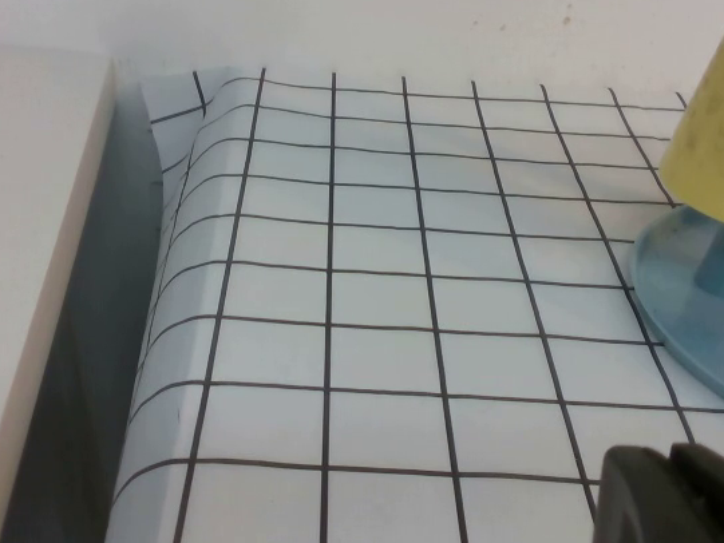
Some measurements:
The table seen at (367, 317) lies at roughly 0.371 m from the camera.
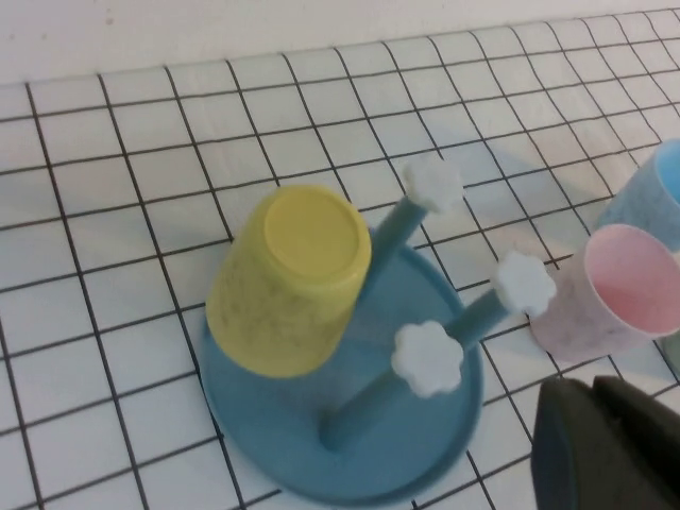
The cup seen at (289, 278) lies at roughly 0.285 m from the camera.
